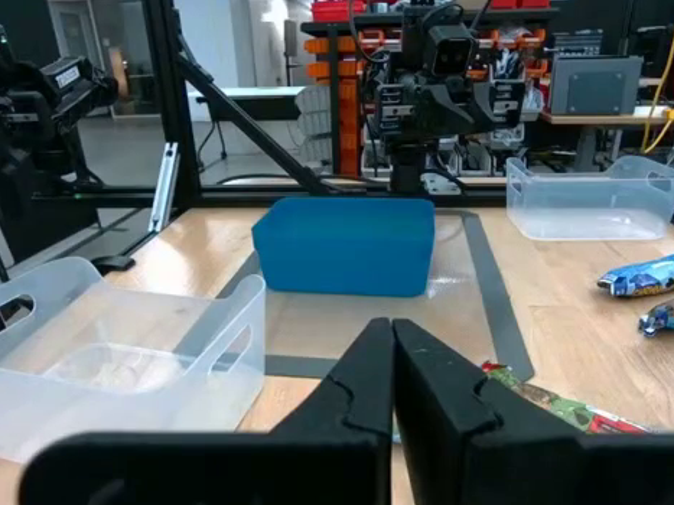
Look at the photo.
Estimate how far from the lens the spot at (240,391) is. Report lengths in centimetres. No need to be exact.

32

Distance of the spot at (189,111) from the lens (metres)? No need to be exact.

0.76

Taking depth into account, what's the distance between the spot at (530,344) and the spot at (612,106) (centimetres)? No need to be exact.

215

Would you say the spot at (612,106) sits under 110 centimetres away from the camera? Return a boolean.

False

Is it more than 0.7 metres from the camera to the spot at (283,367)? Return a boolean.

False

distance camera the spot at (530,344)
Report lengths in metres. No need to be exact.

0.39

